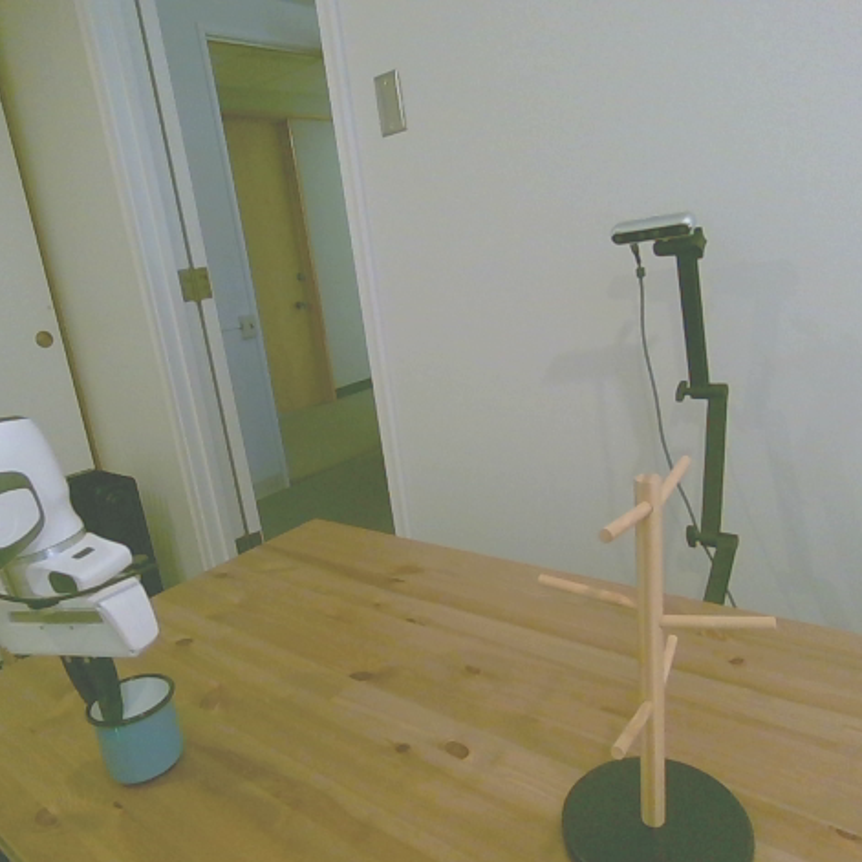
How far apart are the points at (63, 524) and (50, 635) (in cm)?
12.7
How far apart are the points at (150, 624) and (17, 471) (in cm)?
19.5
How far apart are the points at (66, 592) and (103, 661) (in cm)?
11.3
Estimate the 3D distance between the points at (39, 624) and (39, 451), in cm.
18.9
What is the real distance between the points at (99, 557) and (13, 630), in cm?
15.8
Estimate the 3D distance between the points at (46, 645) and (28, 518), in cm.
18.0
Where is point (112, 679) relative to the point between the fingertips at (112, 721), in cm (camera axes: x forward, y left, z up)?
-1.4, -0.6, 5.0
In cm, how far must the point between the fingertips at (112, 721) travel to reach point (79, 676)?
6.7
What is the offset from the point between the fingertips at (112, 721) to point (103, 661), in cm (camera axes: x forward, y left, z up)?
-2.7, -0.2, 7.4
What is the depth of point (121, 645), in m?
0.707
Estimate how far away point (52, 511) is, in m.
0.704
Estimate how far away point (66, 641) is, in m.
0.738
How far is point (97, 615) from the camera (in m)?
0.711
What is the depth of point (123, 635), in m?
0.698
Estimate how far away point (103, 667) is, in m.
0.760
